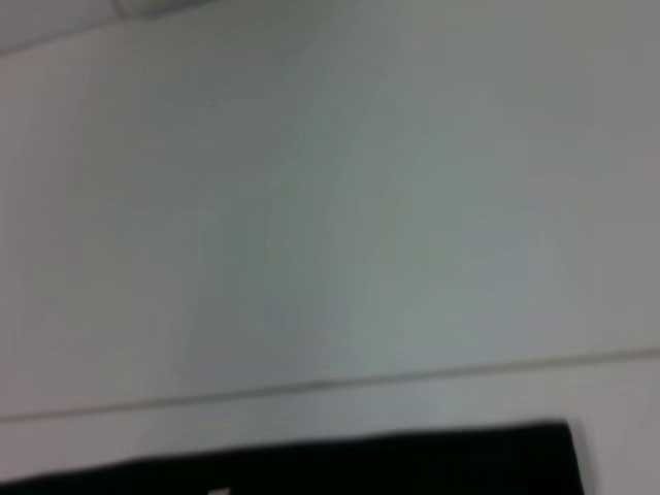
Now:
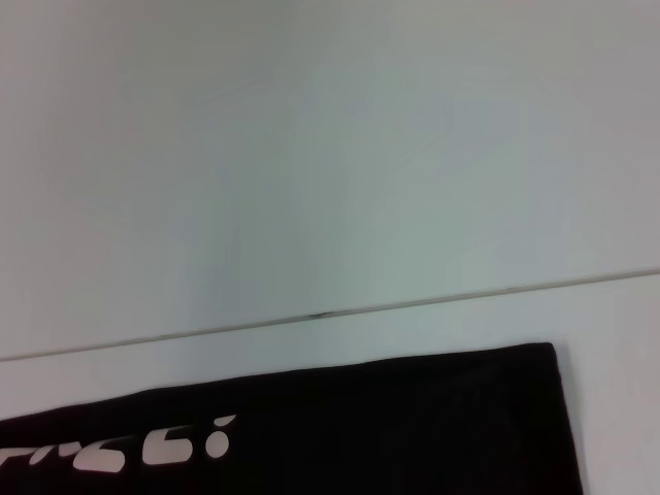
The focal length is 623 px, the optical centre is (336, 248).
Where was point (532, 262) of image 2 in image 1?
[543, 336]
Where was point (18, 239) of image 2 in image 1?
out of view
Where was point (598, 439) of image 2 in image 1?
out of view
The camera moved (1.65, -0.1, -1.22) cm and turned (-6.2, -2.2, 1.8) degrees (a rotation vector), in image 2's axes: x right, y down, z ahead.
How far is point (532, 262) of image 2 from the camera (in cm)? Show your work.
Match in image 1: (543, 336)
Lens distortion: small
With the camera's turn undone = (543, 336) rotated by (6.2, 2.2, -1.8) degrees = (570, 262)
Shift in x = 570 − 532 = 38 px
Pixels from centre = 570 − 336 = 234 px
Depth = (focal length × move right − pixels from centre × move ahead) ÷ shift = (623 × 1.65 − 234 × (-1.22)) ÷ 38 = (1027.95 − (-285.48)) ÷ 38 = 1313.43 ÷ 38 = 34.6 cm
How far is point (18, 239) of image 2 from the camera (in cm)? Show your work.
Match in image 1: out of view, so can't triangulate
Depth by eye ≈ 55.4 cm
